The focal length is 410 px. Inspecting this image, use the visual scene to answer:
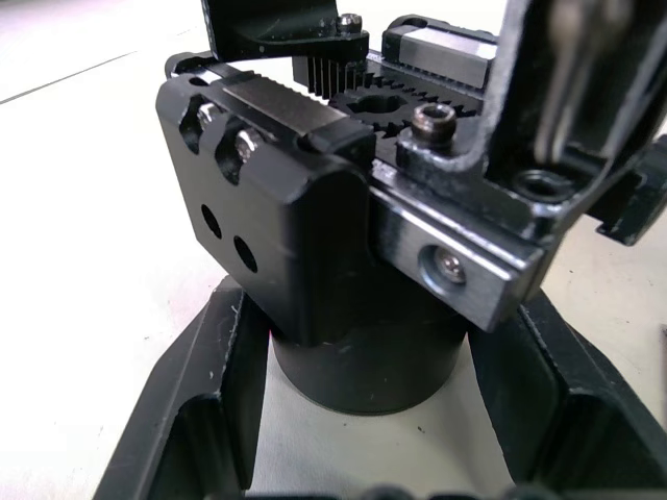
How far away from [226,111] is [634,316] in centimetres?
11.5

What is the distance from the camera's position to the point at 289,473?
0.267 ft

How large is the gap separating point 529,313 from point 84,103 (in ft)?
0.725

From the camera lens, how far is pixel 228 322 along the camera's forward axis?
6.6 cm

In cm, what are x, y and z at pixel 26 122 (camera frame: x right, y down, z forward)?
(-14.3, -5.8, 18.8)

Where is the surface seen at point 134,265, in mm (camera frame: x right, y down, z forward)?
(-59, 6, 121)

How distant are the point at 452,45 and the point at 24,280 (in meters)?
0.129

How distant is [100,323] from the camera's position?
0.348ft

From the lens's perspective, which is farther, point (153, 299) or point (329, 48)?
point (153, 299)

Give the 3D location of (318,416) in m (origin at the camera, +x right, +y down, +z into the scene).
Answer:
(-0.003, 0.038, 0.090)

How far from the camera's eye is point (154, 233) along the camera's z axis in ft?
0.427

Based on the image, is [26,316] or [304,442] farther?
[26,316]

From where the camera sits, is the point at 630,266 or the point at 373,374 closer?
the point at 373,374

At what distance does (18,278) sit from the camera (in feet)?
0.388

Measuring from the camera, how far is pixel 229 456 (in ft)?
0.200

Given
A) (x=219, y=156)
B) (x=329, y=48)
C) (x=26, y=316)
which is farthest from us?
(x=26, y=316)

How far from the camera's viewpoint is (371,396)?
0.080m

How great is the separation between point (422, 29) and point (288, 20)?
0.027 metres

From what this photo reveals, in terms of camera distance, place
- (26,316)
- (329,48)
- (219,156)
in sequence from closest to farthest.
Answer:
1. (219,156)
2. (329,48)
3. (26,316)

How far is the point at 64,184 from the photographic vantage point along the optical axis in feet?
0.494

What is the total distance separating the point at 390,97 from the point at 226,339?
4.7 centimetres

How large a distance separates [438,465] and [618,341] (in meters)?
0.058

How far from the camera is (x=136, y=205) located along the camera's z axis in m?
0.140
